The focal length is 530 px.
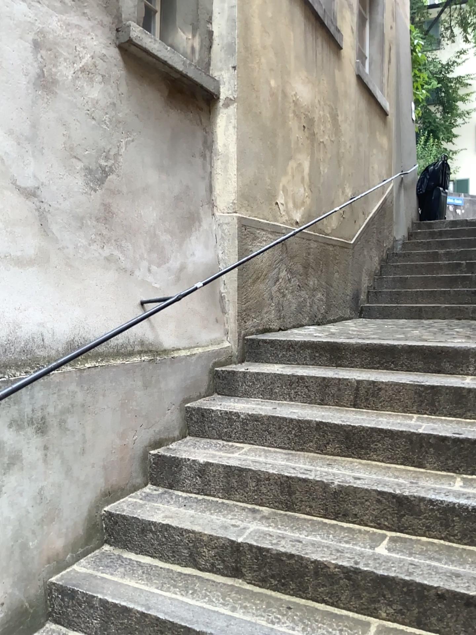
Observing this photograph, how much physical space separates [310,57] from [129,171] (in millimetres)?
2498

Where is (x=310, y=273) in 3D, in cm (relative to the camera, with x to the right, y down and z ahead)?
(59, -30, 425)

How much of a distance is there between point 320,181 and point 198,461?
9.71ft

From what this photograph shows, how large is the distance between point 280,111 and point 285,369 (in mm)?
2014

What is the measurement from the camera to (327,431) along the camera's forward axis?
245cm

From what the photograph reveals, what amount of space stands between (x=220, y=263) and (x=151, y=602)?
1.96m

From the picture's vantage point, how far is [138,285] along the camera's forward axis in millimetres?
2617

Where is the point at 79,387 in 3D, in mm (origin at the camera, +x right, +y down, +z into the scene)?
(-644, 312, 2152)

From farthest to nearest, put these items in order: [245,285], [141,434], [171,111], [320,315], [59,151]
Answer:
1. [320,315]
2. [245,285]
3. [171,111]
4. [141,434]
5. [59,151]

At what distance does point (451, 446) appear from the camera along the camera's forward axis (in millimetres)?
2201

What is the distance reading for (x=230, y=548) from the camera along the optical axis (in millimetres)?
1969

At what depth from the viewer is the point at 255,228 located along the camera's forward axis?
11.6 feet

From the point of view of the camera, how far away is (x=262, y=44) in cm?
363

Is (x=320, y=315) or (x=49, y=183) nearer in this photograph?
(x=49, y=183)

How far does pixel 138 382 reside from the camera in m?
2.47

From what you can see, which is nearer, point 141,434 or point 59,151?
point 59,151

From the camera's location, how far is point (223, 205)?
10.7ft

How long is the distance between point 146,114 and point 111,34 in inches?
15.7

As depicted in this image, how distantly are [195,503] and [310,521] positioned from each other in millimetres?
504

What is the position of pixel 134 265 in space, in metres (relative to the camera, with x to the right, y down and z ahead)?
(-0.51, -0.22, 2.60)

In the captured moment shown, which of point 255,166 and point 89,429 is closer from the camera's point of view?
point 89,429

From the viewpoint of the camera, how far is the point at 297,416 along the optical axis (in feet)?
8.25

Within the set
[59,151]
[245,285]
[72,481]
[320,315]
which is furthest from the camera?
[320,315]
